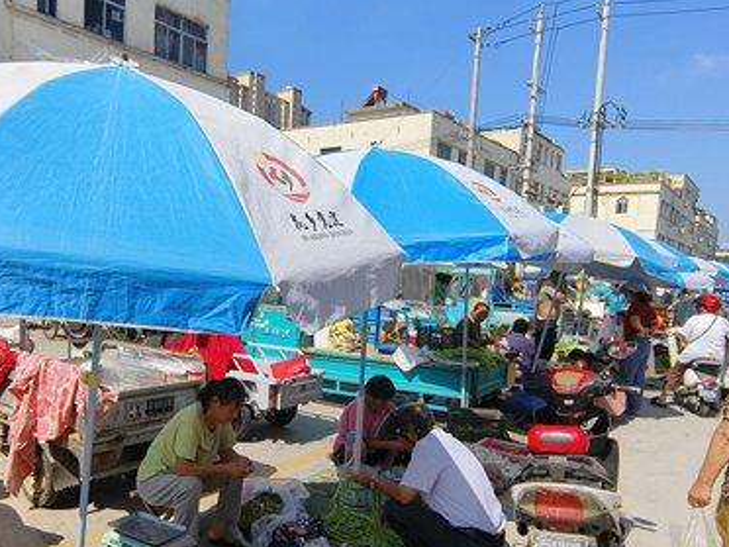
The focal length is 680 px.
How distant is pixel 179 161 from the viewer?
2.85 meters

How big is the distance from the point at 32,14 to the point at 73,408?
17.1 metres

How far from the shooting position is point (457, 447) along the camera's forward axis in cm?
454

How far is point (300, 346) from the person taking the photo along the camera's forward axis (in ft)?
32.1

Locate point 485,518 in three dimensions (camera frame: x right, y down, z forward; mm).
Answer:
(779, 1596, 4394)

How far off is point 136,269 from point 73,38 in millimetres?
20116

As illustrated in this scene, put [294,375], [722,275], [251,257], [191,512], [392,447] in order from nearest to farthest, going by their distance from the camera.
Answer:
[251,257] < [191,512] < [392,447] < [294,375] < [722,275]

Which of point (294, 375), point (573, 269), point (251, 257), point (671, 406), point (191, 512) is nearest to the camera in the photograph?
point (251, 257)

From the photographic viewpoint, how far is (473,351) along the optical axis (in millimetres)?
9327

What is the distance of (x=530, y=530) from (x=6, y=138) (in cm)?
360

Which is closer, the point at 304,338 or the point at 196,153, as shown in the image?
the point at 196,153

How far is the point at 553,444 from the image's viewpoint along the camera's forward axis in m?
5.05

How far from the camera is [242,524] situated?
5.18 meters

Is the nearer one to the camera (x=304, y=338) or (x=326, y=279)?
(x=326, y=279)

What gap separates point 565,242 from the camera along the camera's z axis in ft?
26.8

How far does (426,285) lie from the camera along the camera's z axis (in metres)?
15.7

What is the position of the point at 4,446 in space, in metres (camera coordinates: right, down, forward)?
(-3.42, 1.64, 6.15)

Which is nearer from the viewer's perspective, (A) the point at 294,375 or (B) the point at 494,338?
(A) the point at 294,375

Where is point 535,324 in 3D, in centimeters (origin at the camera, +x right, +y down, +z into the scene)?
(307, 93, 1240)

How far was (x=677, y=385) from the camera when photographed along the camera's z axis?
11949 millimetres

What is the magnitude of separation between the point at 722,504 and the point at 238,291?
3.22m

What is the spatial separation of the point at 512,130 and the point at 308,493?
4497 cm

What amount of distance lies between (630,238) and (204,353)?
781 centimetres
